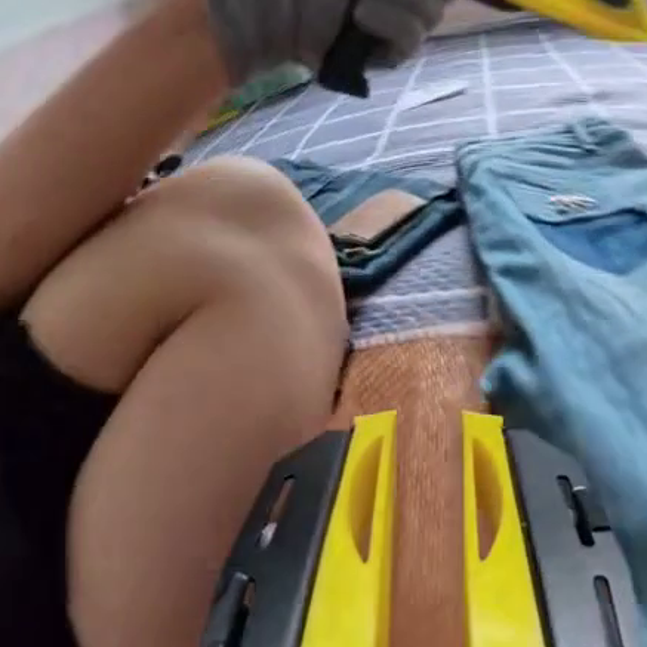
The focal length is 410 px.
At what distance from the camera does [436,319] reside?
36.9 centimetres

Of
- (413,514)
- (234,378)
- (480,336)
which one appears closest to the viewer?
(234,378)

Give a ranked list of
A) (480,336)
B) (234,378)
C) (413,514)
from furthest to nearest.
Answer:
(480,336) → (413,514) → (234,378)

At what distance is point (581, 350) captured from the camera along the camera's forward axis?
10.94 inches

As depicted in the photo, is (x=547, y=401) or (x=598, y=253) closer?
(x=547, y=401)

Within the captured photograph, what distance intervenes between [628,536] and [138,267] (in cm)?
29.3

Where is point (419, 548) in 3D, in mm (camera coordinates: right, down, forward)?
(56, 141, 231)

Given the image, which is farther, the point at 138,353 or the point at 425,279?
the point at 425,279

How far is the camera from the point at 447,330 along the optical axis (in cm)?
35.2

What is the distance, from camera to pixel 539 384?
0.267m

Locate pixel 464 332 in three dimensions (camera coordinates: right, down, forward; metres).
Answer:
(0.119, 0.005, 0.344)

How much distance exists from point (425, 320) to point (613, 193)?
0.884ft

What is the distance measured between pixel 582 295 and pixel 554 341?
0.059 m

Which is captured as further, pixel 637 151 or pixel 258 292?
pixel 637 151

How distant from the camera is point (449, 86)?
92.3cm

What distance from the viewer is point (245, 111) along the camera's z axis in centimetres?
156.1

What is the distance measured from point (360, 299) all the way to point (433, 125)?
19.89 inches

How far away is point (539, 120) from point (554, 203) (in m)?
0.338

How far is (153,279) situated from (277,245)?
0.063 m

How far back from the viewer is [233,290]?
18.4 cm

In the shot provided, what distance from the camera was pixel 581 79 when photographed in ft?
2.500

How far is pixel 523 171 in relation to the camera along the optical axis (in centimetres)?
47.0

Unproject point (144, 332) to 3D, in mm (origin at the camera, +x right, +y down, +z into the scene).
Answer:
(-76, 1, 174)
